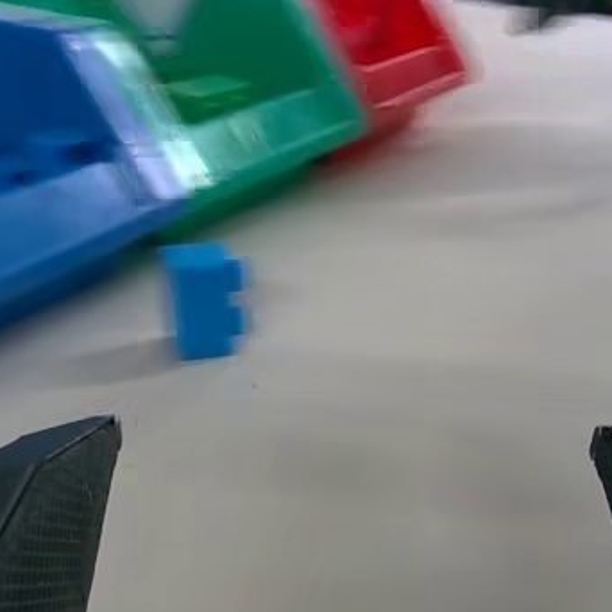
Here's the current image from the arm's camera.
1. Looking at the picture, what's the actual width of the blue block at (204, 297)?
about 2.2 centimeters
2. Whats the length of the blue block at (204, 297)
about 3.5 centimeters
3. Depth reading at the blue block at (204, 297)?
about 21.0 centimeters
